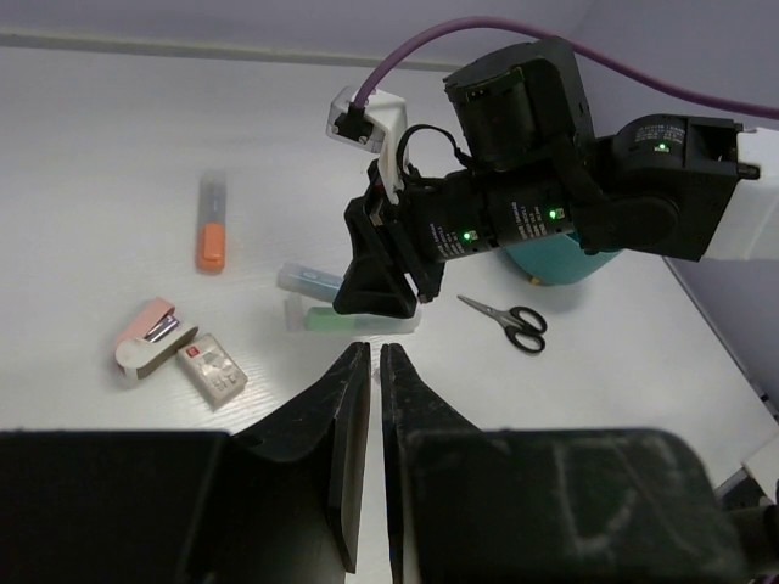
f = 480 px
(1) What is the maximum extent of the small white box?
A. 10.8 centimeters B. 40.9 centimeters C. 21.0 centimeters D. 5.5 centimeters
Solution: D. 5.5 centimeters
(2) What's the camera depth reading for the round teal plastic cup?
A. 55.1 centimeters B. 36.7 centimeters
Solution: A. 55.1 centimeters
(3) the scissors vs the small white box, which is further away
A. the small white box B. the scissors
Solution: B. the scissors
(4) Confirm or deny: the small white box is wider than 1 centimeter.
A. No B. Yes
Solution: B. Yes
